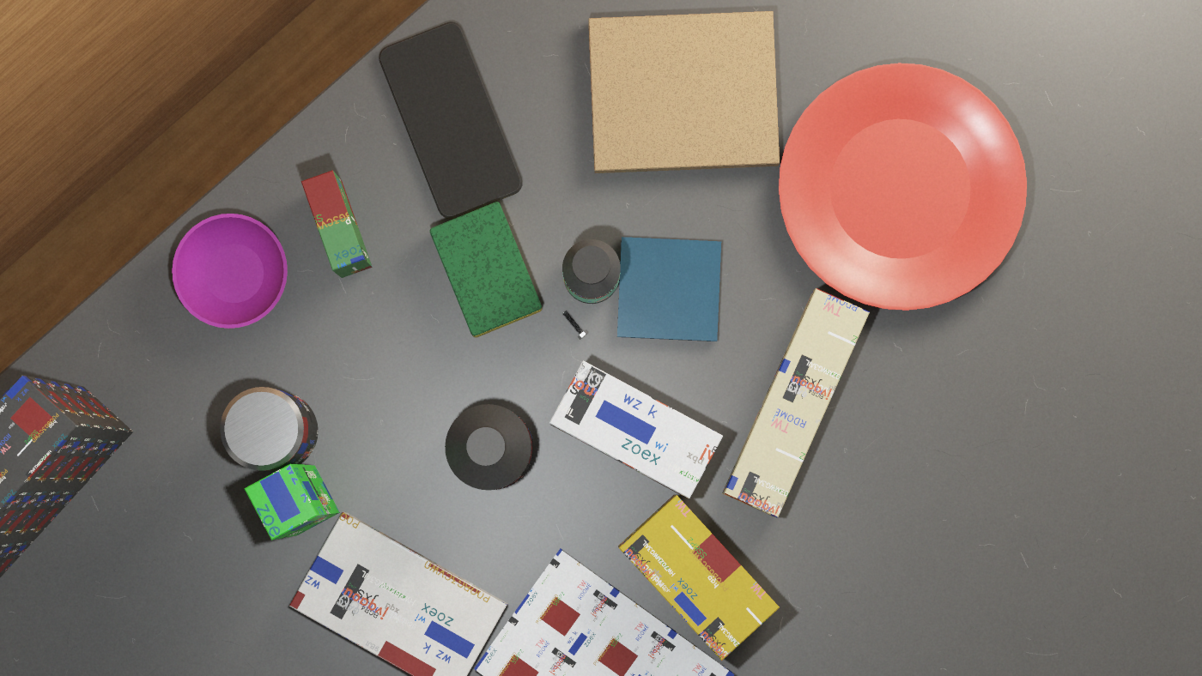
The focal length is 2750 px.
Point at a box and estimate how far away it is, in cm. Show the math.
Pixel: (336, 224)
Endpoints: (319, 175), (354, 273)
Apparent size = √((354 − 319)² + (273 − 175)²) = 104 px
Physical size ≈ 8.4 cm
Distance from the camera = focal length × physical size ÷ apparent size = 2750 × 8.4 ÷ 104 = 222.1 cm
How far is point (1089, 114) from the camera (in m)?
2.298
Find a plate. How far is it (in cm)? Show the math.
Pixel: (902, 186)
Endpoints: (800, 118), (1005, 255)
Apparent size = √((1005 − 800)² + (255 − 118)²) = 247 px
Physical size ≈ 20.4 cm
Distance from the camera = focal length × physical size ÷ apparent size = 2750 × 20.4 ÷ 247 = 227.1 cm
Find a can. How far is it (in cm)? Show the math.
Pixel: (268, 429)
Endpoints: (269, 388), (269, 470)
Apparent size = 470 − 388 = 82 px
Physical size ≈ 6.5 cm
Distance from the camera = focal length × physical size ÷ apparent size = 2750 × 6.5 ÷ 82 = 218.0 cm
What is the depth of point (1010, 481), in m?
2.282
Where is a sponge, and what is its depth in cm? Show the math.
Pixel: (486, 269)
Endpoints: (463, 215), (507, 323)
Apparent size = √((507 − 463)² + (323 − 215)²) = 117 px
Physical size ≈ 9.6 cm
Distance from the camera = focal length × physical size ÷ apparent size = 2750 × 9.6 ÷ 117 = 225.6 cm
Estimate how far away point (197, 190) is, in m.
2.976
